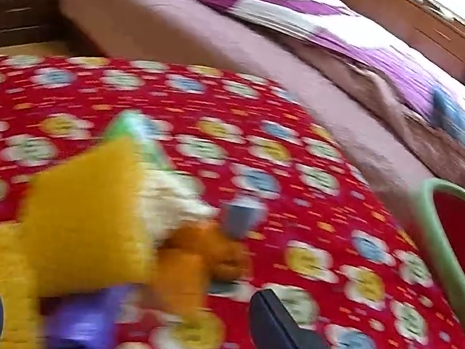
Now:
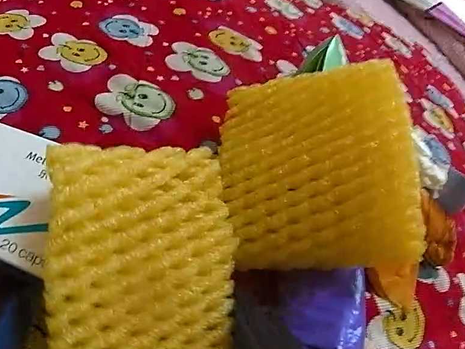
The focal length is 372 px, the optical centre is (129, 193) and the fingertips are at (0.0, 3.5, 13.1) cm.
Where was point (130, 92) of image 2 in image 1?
out of view
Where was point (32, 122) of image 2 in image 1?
out of view
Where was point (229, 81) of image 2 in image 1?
[53, 162]
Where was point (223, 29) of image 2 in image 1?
[55, 116]
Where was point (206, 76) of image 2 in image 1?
[34, 161]
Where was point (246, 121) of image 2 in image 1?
[34, 201]
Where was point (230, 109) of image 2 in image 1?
[32, 190]
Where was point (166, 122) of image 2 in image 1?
out of view
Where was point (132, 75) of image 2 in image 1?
out of view
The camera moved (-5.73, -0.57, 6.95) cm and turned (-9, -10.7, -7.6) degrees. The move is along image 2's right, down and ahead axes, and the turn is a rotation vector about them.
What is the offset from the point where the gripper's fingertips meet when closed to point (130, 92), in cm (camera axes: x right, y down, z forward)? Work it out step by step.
Match in image 1: out of view, so can't triangulate
Depth: about 18.5 cm
Right of the camera = (x - centre x) * depth / focal length = (130 - 129) * 18.5 / 372 = 0.0 cm
Down from the camera = (y - centre y) * depth / focal length = (92 - 193) * 18.5 / 372 = -5.0 cm
Offset = (right, down, depth) - fingertips = (0.0, -5.0, 18.5) - (0.0, 3.5, 13.1) = (0.0, -8.5, 5.4) cm
Between the fingers? no
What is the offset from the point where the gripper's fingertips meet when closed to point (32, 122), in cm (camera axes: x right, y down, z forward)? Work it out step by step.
Match in image 1: out of view, so can't triangulate
Depth: about 16.6 cm
Right of the camera: about -4.5 cm
Down from the camera: about -3.3 cm
Offset = (right, down, depth) - fingertips = (-4.5, -3.3, 16.6) - (0.0, 3.5, 13.1) = (-4.5, -6.8, 3.5) cm
Between the fingers? no
